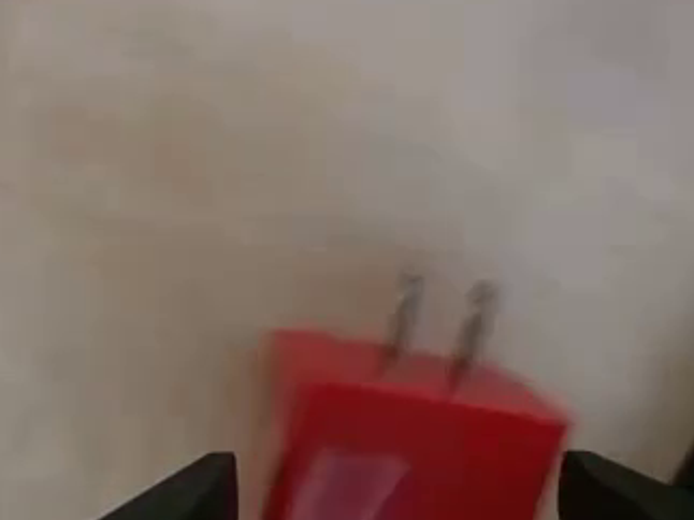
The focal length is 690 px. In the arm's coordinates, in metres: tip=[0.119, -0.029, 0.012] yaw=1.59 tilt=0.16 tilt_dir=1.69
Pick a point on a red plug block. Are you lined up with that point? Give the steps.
Red plug block: at (424, 441)
Spot straight below the gripper: (396, 479)
Error right in the picture ≈ 0.003 m
Error up in the picture ≈ 0.007 m
Picture right, in the arm's axes = (cos(yaw), sin(yaw)) = (cos(1.59), sin(1.59)) = (-0.019, 1.000)
Picture up, in the arm's axes = (-sin(yaw), cos(yaw)) = (-1.000, -0.019)
Move = error right · picture right + error up · picture up = 0.003 · (-0.019, 1.000) + 0.007 · (-1.000, -0.019) = (-0.007, 0.003) m
Goal = tip + move = (0.119, -0.029) + (-0.007, 0.003) = (0.112, -0.026) m
Distance to move = √((-0.007)² + 0.003²) = 0.008 m
Lined up (within 0.02 m)? 0.008 < 0.02, so yes
